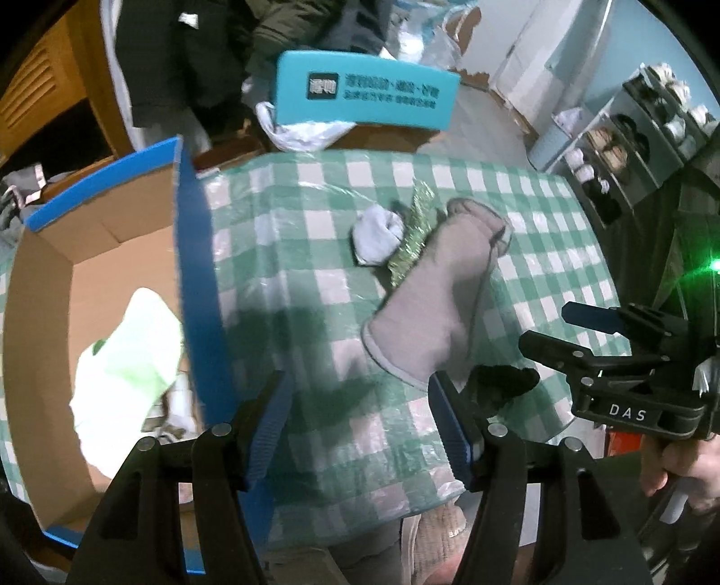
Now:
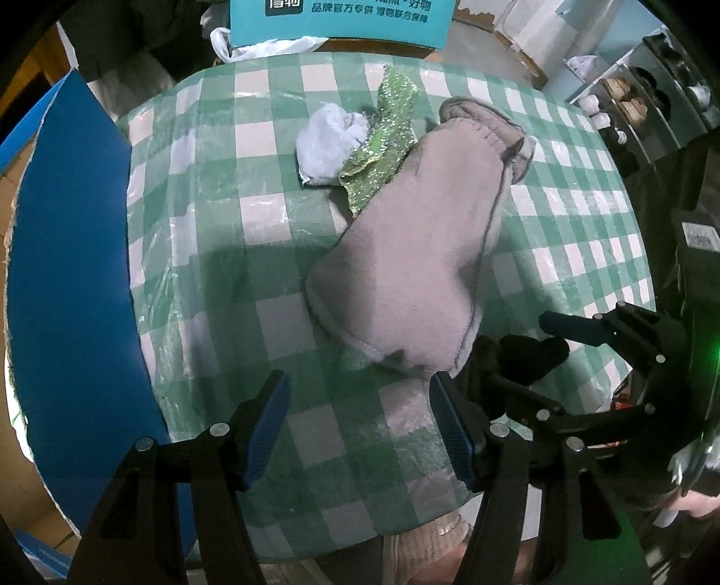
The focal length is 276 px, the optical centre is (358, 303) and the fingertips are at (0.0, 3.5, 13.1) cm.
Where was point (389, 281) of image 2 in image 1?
[418, 331]
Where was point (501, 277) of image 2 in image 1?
[489, 326]
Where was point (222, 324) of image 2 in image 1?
[308, 357]
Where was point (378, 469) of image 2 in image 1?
[410, 459]
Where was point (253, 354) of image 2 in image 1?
[329, 378]
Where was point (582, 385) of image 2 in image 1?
[556, 402]
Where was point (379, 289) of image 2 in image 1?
[412, 335]
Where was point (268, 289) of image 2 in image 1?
[338, 334]
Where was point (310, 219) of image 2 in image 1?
[362, 288]
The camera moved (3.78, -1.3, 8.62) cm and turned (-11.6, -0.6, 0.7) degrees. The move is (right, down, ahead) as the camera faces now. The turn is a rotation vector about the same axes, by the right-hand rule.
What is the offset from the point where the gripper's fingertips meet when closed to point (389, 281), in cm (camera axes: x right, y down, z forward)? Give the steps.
Same point in image 1: (418, 331)
Lens distortion: small
Corrected for the turn = (418, 331) rotated by (11.6, 0.6, -0.7) degrees = (421, 274)
Disparity in x = 421 - 389 = 32 px
Pixels from centre = 421 - 358 = 63 px
Depth = (focal length * move right - pixels from centre * move ahead) / disparity = (276 * 3.78 - 63 * 8.62) / 32 = (1043.28 - 543.06) / 32 = 500.22 / 32 = 15.6 cm
Right of the camera = (x - centre x) * depth / focal length = (389 - 358) * 15.6 / 276 = 1.8 cm
Down from the camera = (y - centre y) * depth / focal length = (281 - 303) * 15.6 / 276 = -1.2 cm
From the fingertips = (right, down, depth) - fingertips = (1.8, -1.2, 15.6) - (0.0, 3.5, 13.1) = (1.8, -4.7, 2.5) cm
Is that point where the fingertips would close? no
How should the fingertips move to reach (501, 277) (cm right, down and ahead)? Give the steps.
Same point in image 1: (489, 326)
Lens distortion: too large to triangulate
Depth by eye ~ 20.6 cm
Right of the camera ~ 11.8 cm
Down from the camera ~ -2.1 cm
From the fingertips = (right, down, depth) - fingertips = (11.8, -2.1, 20.6) - (0.0, 3.5, 13.1) = (11.8, -5.6, 7.5) cm
Is that point where the fingertips would close? no
